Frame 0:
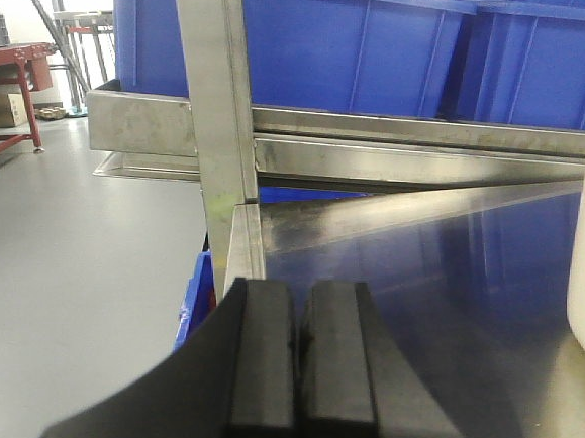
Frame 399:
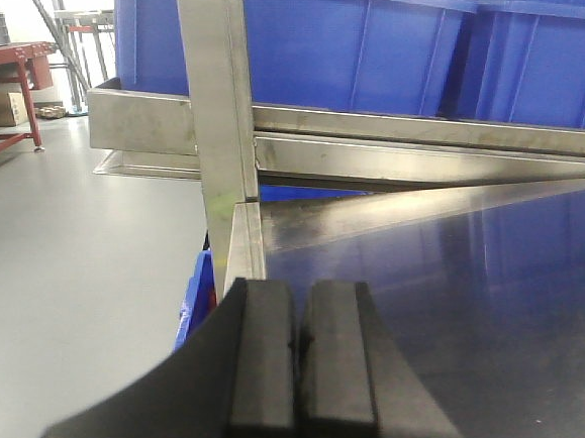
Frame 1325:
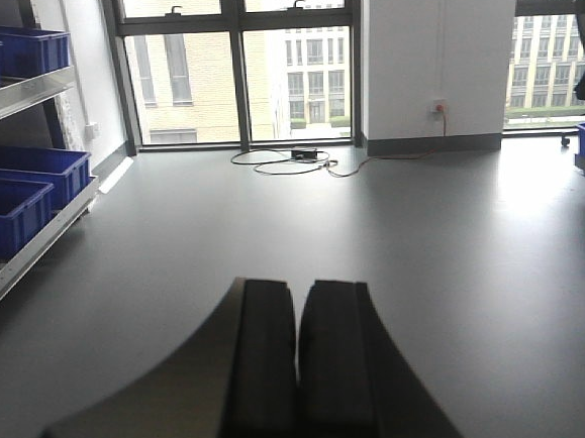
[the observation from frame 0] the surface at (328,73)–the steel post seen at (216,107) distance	19.1 cm
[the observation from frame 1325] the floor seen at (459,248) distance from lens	202.9 cm
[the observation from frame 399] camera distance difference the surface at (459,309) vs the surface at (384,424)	28.3 cm
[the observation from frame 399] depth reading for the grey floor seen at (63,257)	195.2 cm
